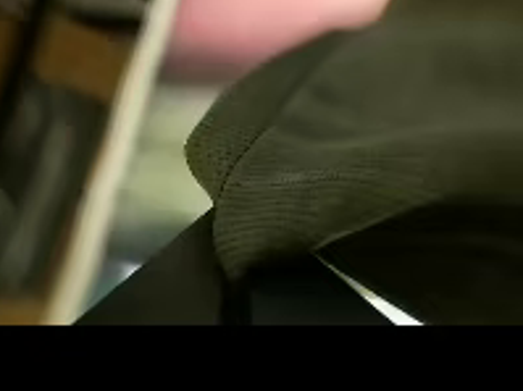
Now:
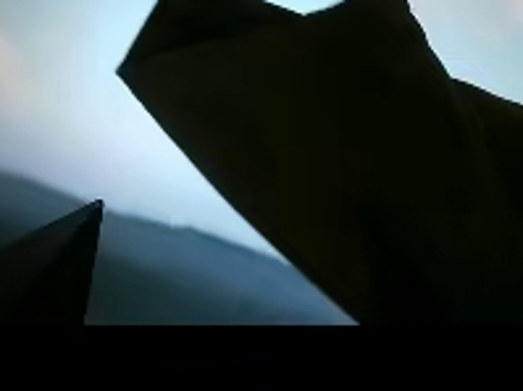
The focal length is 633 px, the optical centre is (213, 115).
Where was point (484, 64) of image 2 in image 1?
out of view
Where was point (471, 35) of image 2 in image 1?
out of view
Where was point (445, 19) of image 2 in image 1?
out of view
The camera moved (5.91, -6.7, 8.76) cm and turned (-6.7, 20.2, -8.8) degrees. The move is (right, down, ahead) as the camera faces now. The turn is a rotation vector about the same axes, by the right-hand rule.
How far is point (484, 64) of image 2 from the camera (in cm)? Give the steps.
Same point in image 1: out of view, so can't triangulate
Depth ≈ 34.0 cm
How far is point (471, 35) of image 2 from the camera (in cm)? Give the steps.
Same point in image 1: out of view, so can't triangulate
Depth ≈ 34.4 cm
